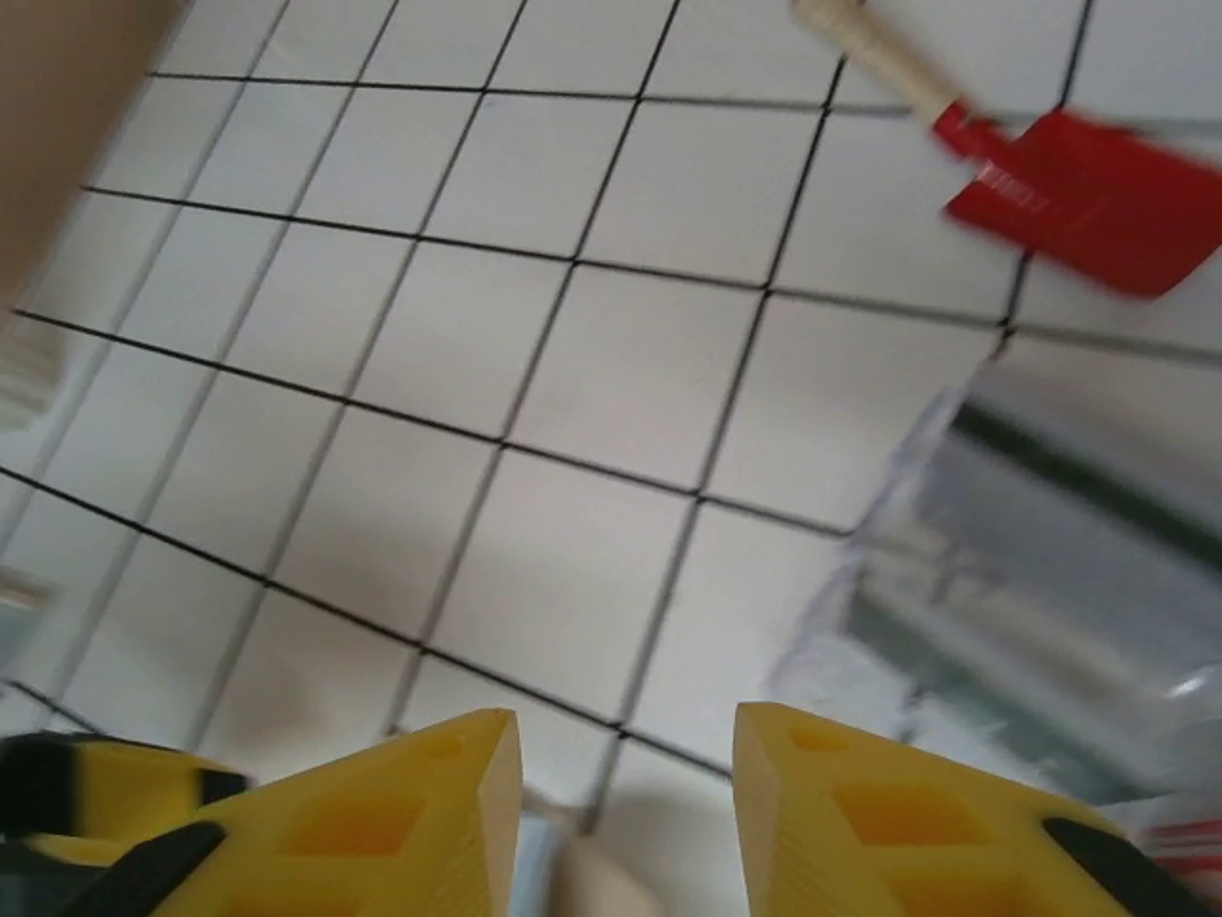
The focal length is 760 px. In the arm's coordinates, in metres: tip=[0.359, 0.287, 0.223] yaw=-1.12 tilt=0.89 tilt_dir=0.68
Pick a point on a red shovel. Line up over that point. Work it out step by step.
Red shovel: at (1077, 178)
Where the gripper would land: (776, 768)
Gap right in the picture ≈ 0.142 m
Gap up in the picture ≈ 0.216 m
Picture right, in the arm's axes = (cos(yaw), sin(yaw)) = (cos(-1.12), sin(-1.12)) = (0.436, -0.900)
Picture up, in the arm's axes = (-sin(yaw), cos(yaw)) = (0.900, 0.436)
Move = gap right × picture right + gap up × picture up = 0.142 × (0.436, -0.900) + 0.216 × (0.900, 0.436) = (0.256, -0.034) m
New position = tip + move = (0.359, 0.287) + (0.256, -0.034) = (0.615, 0.253) m
Distance to move = √(0.256² + (-0.034)²) = 0.258 m
Lined up before moving (within 0.02 m)? 0.258 ≥ 0.02, so no
